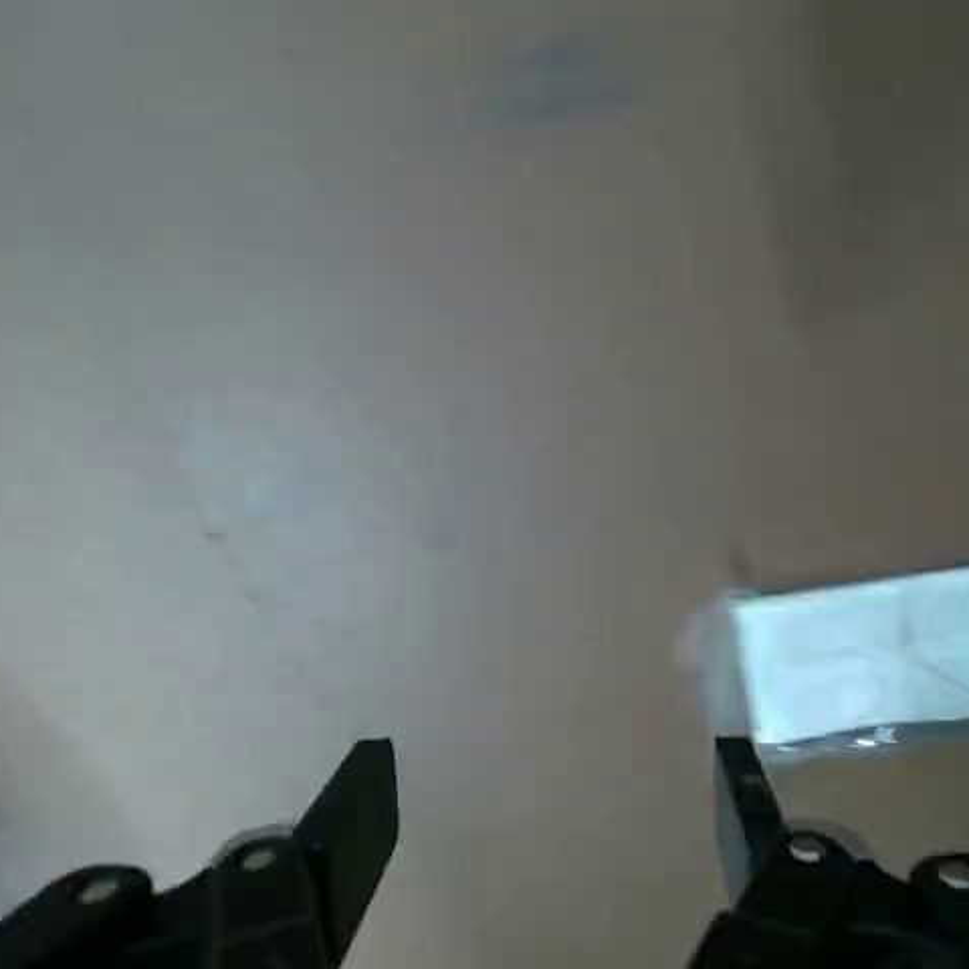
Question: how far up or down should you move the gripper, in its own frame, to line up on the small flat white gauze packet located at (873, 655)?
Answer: down: 24 millimeters

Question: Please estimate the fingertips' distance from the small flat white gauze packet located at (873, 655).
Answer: 175 millimeters

